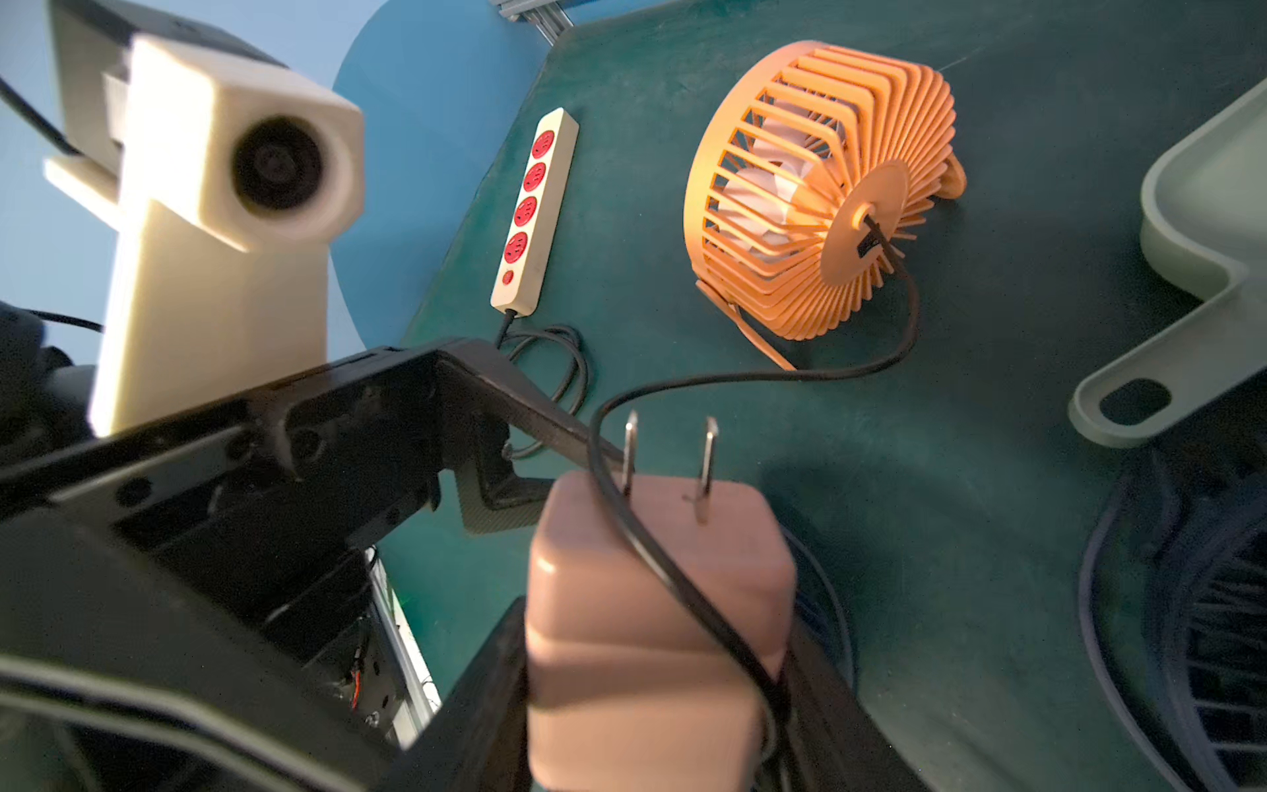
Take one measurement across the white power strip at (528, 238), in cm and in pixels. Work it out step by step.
Actual size ≈ 25.3 cm
Opposite edges: (511, 309), (562, 109)
Size in the image = sqrt((562 - 511)^2 + (309 - 109)^2) = 206 px
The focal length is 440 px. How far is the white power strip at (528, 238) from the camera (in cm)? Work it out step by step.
Distance = focal length * actual size / size in the image = 440 * 25.3 / 206 = 54.0 cm
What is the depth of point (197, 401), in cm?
11.2
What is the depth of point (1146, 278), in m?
0.21
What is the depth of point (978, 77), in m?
0.29
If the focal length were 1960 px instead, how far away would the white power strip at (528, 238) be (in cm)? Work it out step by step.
Distance = focal length * actual size / size in the image = 1960 * 25.3 / 206 = 240.7 cm
